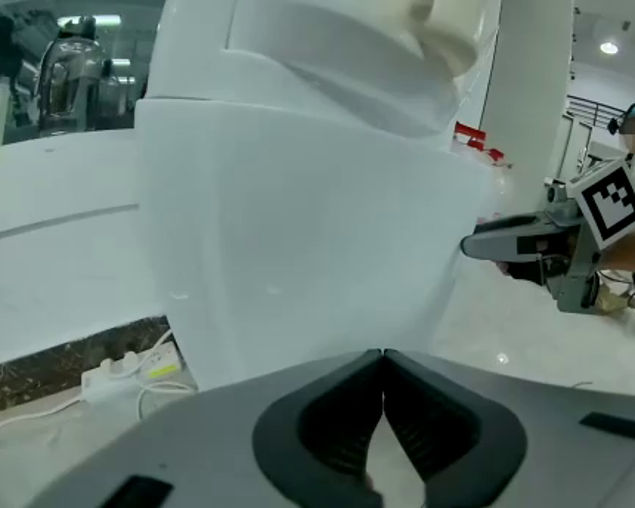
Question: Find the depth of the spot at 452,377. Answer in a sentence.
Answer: As far as I can tell, the spot at 452,377 is 6.9 cm from the camera.

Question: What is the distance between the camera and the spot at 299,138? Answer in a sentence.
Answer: Measured from the camera, the spot at 299,138 is 11.1 cm away.

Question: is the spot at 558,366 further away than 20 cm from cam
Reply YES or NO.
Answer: YES

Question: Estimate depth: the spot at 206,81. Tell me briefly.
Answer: The spot at 206,81 is at a depth of 7.9 cm.

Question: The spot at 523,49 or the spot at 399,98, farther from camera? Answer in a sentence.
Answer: Out of the spot at 523,49 and the spot at 399,98, the one further from the camera is the spot at 523,49.

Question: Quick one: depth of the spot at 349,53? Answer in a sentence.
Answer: Along the camera's viewing axis, the spot at 349,53 is 8.8 cm out.

